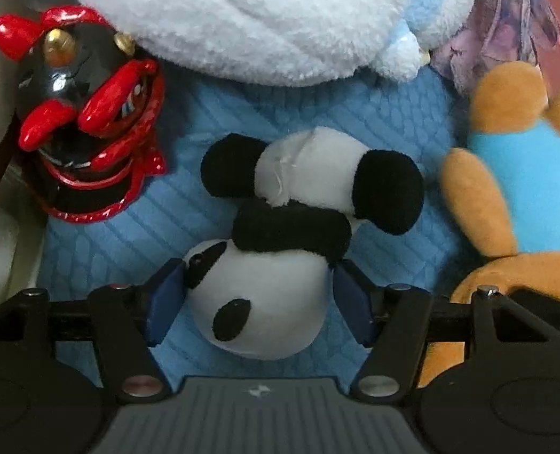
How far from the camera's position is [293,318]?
132 millimetres

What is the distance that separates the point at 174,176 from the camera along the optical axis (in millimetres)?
198

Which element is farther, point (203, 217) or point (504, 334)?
point (203, 217)

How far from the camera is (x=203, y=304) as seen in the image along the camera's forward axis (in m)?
0.134

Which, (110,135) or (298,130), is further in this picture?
(298,130)

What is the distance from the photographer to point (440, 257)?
234 mm

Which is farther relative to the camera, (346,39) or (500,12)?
(500,12)

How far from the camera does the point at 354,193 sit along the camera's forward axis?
0.142m

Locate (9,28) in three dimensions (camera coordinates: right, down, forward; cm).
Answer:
(-9.7, -6.9, 10.5)

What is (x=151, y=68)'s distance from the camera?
0.135 m

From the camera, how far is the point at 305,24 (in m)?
0.115

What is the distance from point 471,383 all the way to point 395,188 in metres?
0.084

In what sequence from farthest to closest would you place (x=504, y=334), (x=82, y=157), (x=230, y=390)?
(x=82, y=157), (x=504, y=334), (x=230, y=390)

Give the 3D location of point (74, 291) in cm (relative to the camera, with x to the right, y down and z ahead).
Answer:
(-10.2, 3.4, 17.8)

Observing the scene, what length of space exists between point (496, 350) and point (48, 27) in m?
0.164

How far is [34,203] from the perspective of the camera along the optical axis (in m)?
0.175

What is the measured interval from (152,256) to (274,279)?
3.39 inches

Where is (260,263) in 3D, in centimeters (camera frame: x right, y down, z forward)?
(-0.6, 1.2, 13.1)

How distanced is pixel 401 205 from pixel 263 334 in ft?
0.213

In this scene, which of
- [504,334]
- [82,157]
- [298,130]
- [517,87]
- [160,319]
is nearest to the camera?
[504,334]

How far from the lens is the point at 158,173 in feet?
0.597

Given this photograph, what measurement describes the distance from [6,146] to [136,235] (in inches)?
3.11
